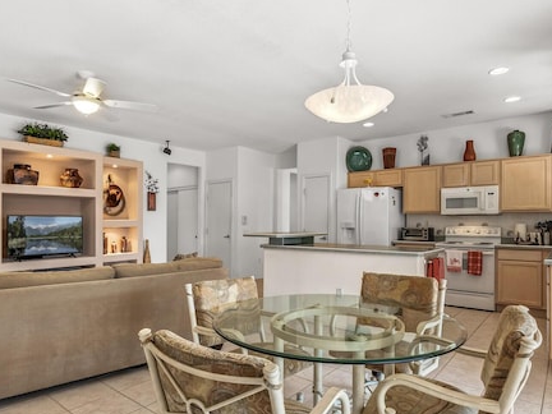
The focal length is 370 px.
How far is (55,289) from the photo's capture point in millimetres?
2442

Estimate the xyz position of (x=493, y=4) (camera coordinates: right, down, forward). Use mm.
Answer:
(1460, -1351, 2579)

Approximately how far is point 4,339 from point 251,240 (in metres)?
5.27

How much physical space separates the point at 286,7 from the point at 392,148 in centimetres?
409

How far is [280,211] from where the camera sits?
8013 mm

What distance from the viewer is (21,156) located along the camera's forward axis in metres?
5.17

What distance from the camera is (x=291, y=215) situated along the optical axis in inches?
336

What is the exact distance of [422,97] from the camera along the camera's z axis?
443 centimetres

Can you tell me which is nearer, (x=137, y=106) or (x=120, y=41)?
(x=120, y=41)

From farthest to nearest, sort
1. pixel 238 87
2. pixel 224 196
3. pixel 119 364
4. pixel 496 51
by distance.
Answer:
pixel 224 196
pixel 238 87
pixel 496 51
pixel 119 364

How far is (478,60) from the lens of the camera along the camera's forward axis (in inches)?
135

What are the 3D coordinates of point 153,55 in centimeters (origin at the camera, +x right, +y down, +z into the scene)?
(-106, -131, 331)

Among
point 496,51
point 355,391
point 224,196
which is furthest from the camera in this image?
point 224,196

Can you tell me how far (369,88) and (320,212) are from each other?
4.19 m

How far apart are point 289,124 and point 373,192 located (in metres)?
1.68

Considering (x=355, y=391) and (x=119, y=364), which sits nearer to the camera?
(x=355, y=391)

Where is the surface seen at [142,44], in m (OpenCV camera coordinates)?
(-1.09, -1.32, 3.11)

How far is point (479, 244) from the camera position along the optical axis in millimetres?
5066

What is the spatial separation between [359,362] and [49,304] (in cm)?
210

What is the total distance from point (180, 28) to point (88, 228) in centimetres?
378

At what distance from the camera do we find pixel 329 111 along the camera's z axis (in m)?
2.48

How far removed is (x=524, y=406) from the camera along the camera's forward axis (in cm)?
234
